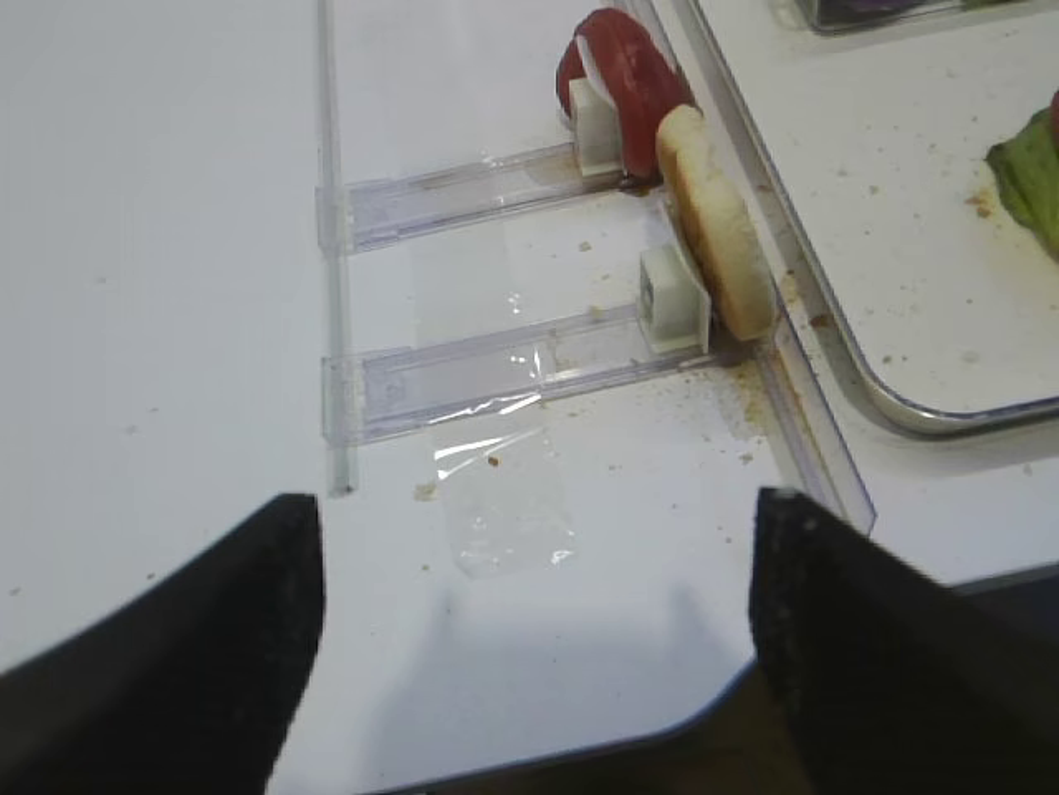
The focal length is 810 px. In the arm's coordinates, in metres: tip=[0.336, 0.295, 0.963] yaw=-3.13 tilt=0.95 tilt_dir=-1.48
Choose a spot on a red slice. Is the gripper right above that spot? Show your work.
Red slice: pixel (646, 90)
Spot straight below the gripper: (587, 724)
Offset right in the image: about 0.037 m
Offset up in the image: about 0.229 m
Image right, in the arm's axes = (cos(yaw), sin(yaw)) = (cos(-3.13), sin(-3.13)) = (-1.000, -0.012)
Image up, in the arm's axes = (-sin(yaw), cos(yaw)) = (0.012, -1.000)
Move = offset right * image right + offset up * image up = 0.037 * (-1.000, -0.012) + 0.229 * (0.012, -1.000) = (-0.034, -0.229) m
Target = tip + move = (0.336, 0.295) + (-0.034, -0.229) = (0.302, 0.066) m
Length of the move = sqrt((-0.034)^2 + (-0.229)^2) = 0.232 m
Lined up (within 0.02 m)? 0.232 >= 0.02, so no
